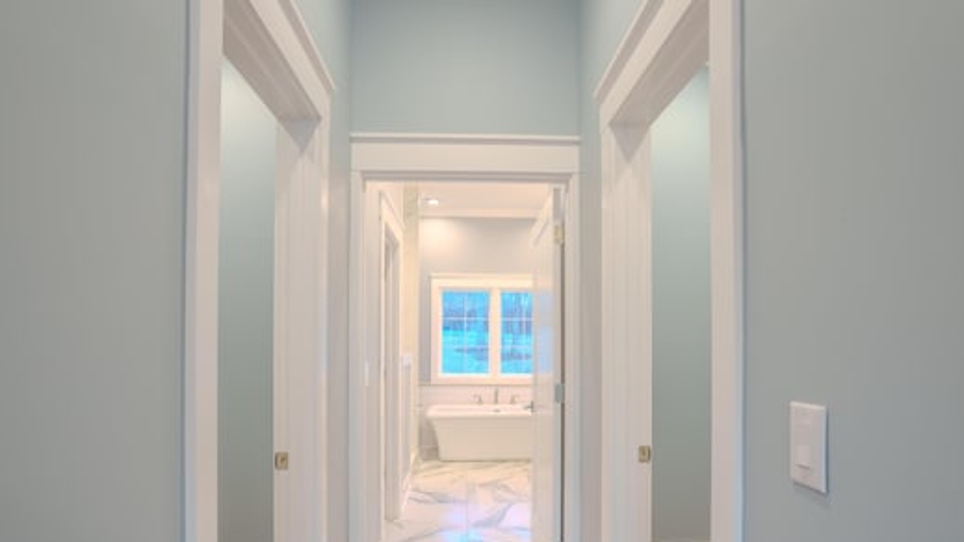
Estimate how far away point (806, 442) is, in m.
0.820
